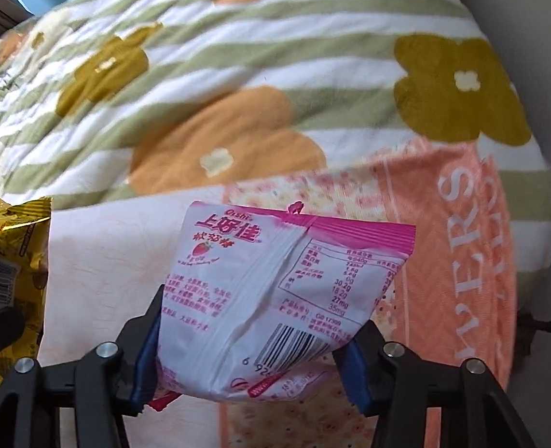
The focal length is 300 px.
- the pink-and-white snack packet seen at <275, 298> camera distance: 0.085 m
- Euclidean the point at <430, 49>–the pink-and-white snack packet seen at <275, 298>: 0.549 m
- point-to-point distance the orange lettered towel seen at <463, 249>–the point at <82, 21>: 1.026 m
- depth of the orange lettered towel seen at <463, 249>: 0.150 m
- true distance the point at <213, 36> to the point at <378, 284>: 0.556 m
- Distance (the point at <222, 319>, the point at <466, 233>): 0.147 m
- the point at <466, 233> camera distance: 0.150 m
